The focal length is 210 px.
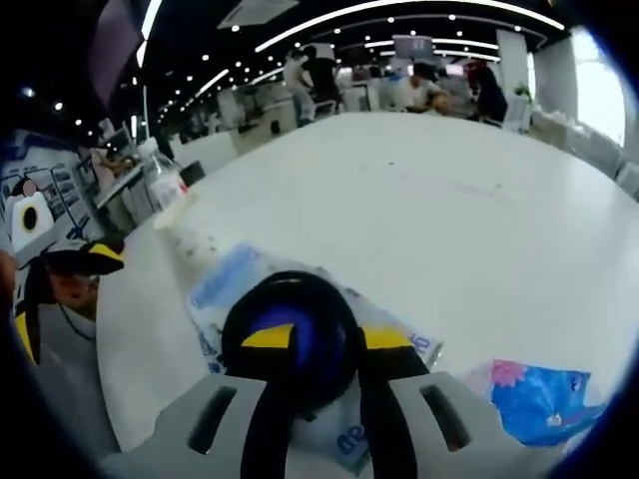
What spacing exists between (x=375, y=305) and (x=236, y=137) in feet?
16.833

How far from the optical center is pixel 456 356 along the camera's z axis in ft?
0.361

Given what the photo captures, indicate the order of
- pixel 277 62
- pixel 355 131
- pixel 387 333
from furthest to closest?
pixel 277 62 → pixel 355 131 → pixel 387 333

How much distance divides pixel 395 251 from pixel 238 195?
1.051 feet

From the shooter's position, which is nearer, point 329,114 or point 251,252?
point 251,252

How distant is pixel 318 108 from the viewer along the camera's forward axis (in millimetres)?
2520

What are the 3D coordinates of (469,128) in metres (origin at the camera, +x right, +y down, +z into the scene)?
(0.488, -0.359, 0.517)

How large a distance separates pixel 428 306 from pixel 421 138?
0.468 metres

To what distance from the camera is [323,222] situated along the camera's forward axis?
0.262 metres

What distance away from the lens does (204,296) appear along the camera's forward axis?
0.180 metres

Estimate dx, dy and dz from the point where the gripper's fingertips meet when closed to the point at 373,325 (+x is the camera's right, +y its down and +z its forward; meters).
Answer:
(0.024, 0.009, 0.010)

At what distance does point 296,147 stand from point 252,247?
1.442 feet

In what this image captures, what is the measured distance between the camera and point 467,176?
285 millimetres

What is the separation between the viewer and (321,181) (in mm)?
355

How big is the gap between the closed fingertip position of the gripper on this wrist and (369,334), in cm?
3.8

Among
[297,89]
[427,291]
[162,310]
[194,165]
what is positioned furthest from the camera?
[297,89]

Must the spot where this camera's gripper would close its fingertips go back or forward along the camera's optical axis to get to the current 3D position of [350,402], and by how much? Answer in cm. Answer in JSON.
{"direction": "back", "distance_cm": 2.6}

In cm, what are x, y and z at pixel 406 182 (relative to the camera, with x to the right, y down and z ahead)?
(12.7, -8.1, 30.0)

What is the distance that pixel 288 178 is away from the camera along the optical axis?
0.397 m

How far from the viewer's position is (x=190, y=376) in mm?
129

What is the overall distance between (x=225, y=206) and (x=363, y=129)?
1.582 ft

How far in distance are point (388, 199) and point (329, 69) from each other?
3.047 meters

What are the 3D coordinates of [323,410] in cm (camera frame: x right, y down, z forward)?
(0.0, 11.1, 10.0)

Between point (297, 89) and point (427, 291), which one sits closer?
point (427, 291)

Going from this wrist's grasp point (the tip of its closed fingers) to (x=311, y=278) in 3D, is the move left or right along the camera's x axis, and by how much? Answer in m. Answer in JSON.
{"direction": "left", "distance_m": 0.021}

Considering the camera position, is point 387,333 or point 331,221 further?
point 331,221

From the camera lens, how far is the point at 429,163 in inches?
13.38
